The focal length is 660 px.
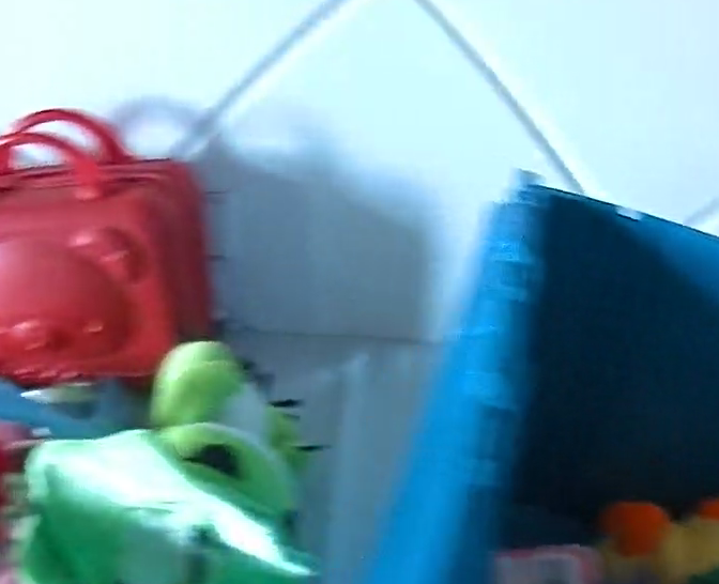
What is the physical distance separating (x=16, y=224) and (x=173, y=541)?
13.00 inches

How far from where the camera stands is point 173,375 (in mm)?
530

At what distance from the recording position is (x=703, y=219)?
2.233 feet

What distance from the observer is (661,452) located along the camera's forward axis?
1.611 ft

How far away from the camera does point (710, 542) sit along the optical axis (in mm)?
429

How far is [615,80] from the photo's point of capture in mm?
613

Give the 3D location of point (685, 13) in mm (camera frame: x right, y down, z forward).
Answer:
(328, -297, 567)

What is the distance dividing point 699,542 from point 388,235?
435 mm

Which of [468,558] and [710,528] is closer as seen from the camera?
[468,558]

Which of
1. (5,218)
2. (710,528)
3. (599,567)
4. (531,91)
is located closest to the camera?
(599,567)

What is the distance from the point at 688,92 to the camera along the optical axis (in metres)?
0.609

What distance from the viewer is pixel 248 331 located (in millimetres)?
776

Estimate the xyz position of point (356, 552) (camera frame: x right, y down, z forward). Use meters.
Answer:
(0.001, 0.209, 0.505)

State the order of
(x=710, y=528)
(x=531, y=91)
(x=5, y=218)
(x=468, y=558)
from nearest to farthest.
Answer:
(x=468, y=558)
(x=710, y=528)
(x=5, y=218)
(x=531, y=91)

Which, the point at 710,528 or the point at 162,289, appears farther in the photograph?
the point at 162,289

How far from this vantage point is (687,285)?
1.432 ft

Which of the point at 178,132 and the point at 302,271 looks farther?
the point at 302,271

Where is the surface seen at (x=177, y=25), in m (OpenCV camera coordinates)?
(-0.165, -0.272, 0.602)

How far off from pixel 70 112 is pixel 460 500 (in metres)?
0.553

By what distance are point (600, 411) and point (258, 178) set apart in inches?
16.06

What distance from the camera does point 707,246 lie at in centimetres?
42.2

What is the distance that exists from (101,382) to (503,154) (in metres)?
0.462

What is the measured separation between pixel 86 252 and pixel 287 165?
0.228 metres
